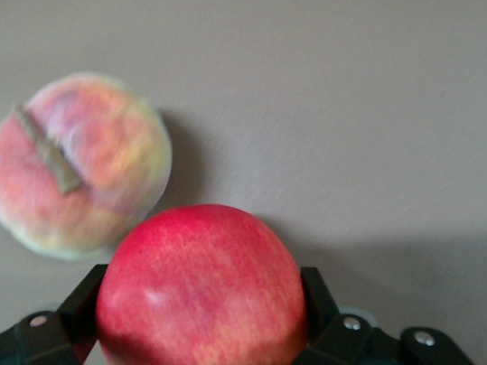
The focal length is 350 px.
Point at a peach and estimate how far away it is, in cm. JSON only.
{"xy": [79, 159], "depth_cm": 13.3}
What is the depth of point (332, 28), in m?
0.191
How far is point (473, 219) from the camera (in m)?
0.161
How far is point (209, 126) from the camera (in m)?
0.195
